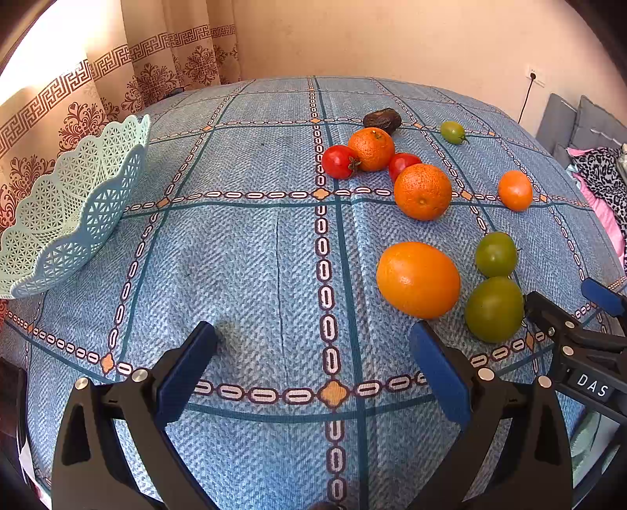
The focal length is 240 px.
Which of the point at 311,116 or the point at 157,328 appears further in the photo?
the point at 311,116

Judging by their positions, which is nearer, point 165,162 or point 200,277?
point 200,277

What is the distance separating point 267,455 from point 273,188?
6.50 inches

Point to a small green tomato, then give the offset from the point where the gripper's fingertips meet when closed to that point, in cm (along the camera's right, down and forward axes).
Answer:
(452, 132), offset (15.8, -17.4, 7.9)

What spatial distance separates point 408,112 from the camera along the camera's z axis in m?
0.259

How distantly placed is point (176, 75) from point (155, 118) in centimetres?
29.1

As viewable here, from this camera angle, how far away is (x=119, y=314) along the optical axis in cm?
11.0

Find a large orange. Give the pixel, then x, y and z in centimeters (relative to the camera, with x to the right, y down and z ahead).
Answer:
[418,279], at (4.6, 1.0, 9.6)

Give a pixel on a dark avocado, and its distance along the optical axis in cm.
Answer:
(381,119), 20.6 cm

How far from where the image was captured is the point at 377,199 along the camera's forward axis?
16.3 cm

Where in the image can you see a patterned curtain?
(117, 98)

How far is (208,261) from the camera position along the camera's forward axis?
0.133 m

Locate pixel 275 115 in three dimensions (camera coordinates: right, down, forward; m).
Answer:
(-0.042, -0.169, 0.250)

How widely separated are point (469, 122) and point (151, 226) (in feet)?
1.315

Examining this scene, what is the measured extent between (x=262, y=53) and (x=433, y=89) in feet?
2.626

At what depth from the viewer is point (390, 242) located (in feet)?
0.463

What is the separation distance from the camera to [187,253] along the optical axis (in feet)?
0.442

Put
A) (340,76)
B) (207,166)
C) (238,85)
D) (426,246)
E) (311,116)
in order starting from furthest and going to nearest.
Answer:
(340,76)
(238,85)
(311,116)
(207,166)
(426,246)

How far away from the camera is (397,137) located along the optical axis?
0.221 meters

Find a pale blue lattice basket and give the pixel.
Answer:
(78, 212)

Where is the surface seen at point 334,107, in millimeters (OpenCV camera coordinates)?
(30, -186, 259)

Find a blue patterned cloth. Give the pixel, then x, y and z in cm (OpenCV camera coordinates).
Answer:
(243, 251), at (-4.0, -0.4, 13.9)

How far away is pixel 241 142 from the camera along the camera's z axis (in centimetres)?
21.1
